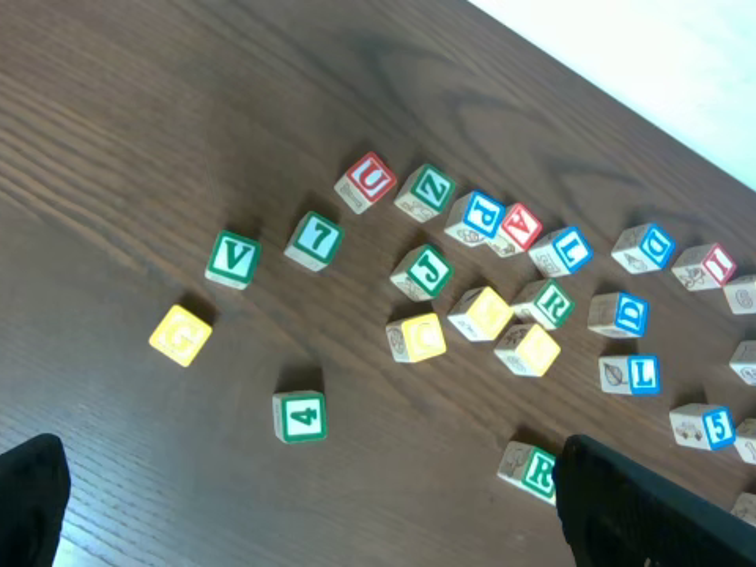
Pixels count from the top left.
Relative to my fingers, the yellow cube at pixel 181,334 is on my left.
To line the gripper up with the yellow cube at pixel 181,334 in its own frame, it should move 0.081 m to the left and 0.103 m down.
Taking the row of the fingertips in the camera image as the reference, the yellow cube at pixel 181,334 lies above it.
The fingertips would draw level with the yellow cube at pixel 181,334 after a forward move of 0.213 m.
